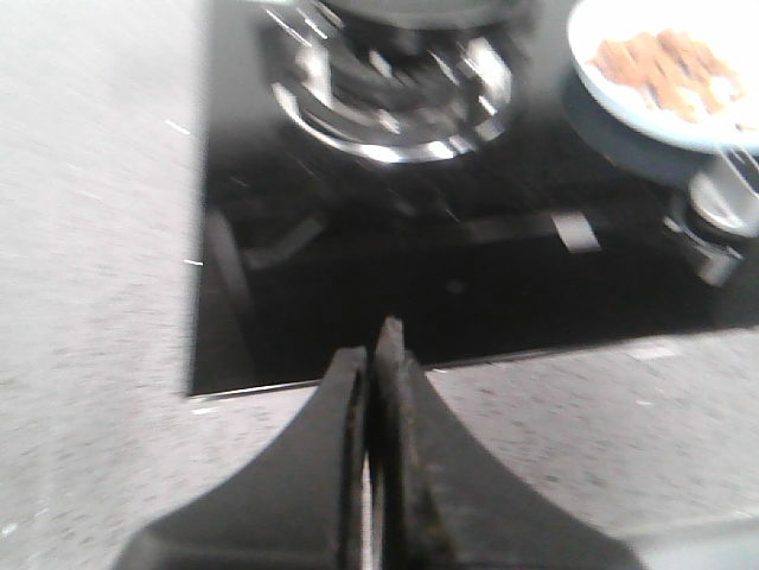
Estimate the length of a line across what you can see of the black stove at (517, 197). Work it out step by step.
Actual size ≈ 30.4 cm
Edges: (204, 197), (689, 197)
Apparent size = 689 - 204 = 485 px
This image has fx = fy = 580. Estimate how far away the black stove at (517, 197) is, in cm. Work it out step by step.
Depth = focal length * actual size / apparent size = 580 * 30.4 / 485 = 36.4 cm
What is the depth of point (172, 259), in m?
0.34
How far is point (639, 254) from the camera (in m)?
0.34
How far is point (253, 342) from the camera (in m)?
0.30
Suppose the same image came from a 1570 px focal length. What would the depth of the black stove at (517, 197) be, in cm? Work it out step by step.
Depth = focal length * actual size / apparent size = 1570 * 30.4 / 485 = 98.4 cm
